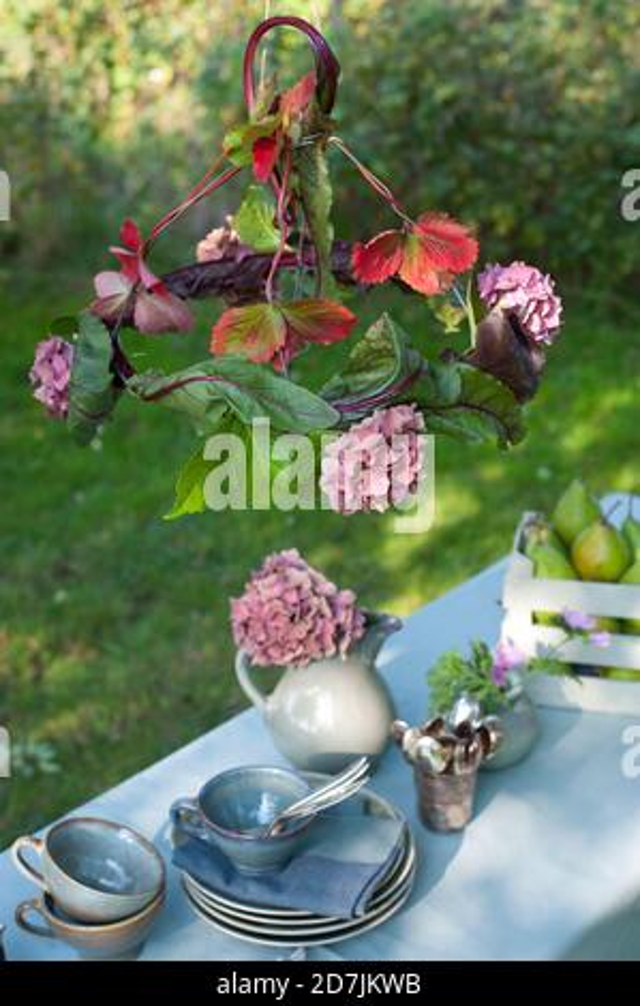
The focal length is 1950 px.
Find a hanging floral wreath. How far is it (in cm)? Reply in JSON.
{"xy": [309, 317], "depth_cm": 149.6}
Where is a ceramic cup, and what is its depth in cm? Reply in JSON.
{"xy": [93, 867], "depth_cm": 169.5}
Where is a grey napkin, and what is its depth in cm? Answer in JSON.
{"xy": [313, 870], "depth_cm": 169.2}
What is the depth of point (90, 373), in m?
1.536
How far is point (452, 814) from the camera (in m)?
1.805
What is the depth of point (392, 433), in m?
1.515
